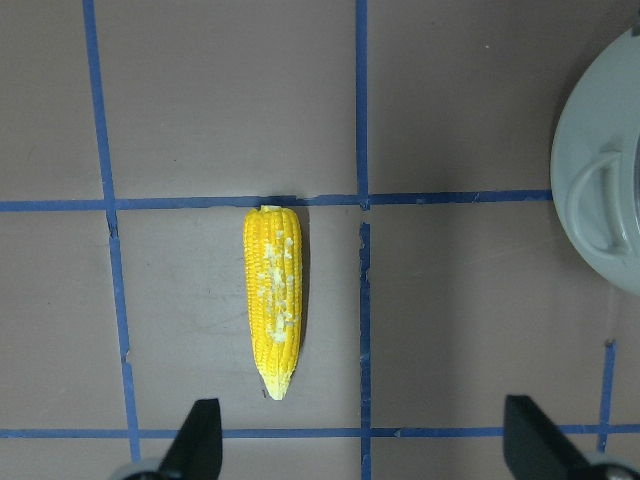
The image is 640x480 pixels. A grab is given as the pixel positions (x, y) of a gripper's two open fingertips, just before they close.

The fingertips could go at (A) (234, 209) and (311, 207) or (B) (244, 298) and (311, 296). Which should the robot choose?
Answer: B

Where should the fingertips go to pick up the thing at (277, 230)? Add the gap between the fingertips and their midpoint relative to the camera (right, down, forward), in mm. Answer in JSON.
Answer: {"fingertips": [[241, 302], [314, 302]], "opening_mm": 68, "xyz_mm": [-42, 57, 433]}

